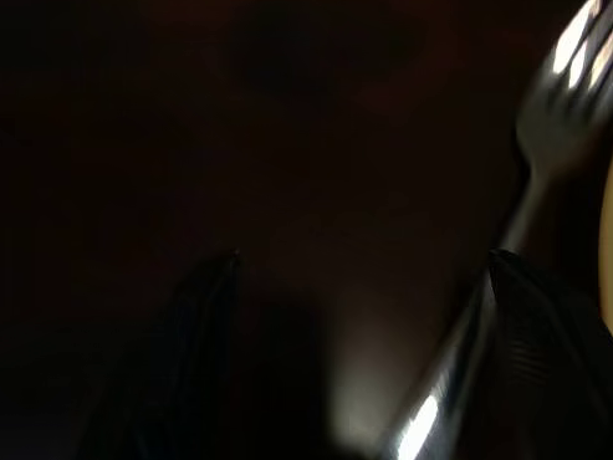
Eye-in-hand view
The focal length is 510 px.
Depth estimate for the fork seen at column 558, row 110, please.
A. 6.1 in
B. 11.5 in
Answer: A.
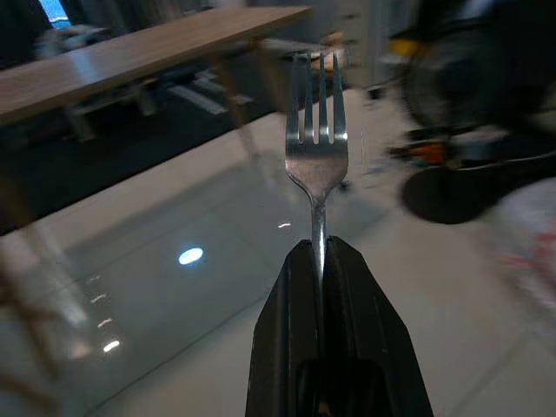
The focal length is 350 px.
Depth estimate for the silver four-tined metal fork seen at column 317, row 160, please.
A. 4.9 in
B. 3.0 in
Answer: A.
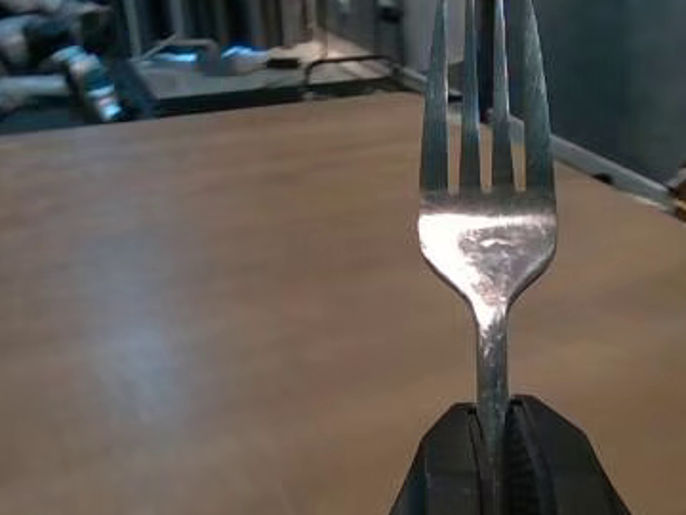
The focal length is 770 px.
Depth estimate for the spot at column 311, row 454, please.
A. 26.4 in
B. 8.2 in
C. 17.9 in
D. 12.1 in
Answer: D.
